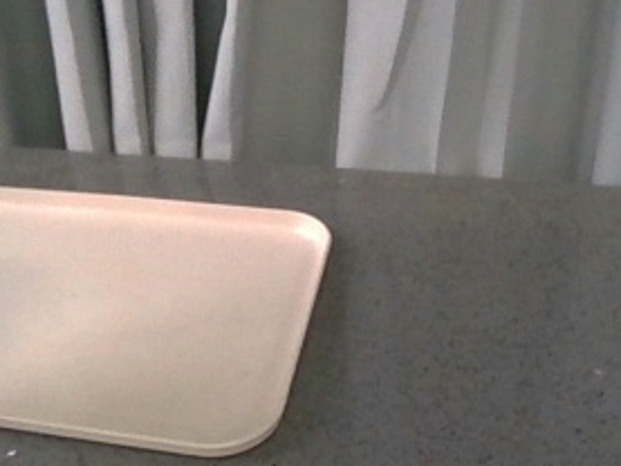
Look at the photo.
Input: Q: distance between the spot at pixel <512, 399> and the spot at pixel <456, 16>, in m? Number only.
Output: 0.258
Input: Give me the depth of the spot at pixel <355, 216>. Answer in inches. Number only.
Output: 24.6
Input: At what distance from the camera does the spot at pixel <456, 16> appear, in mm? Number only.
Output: 585
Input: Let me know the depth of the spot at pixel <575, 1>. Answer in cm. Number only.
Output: 60.7
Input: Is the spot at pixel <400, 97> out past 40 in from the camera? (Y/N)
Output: N
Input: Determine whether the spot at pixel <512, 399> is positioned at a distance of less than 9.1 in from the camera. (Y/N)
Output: N
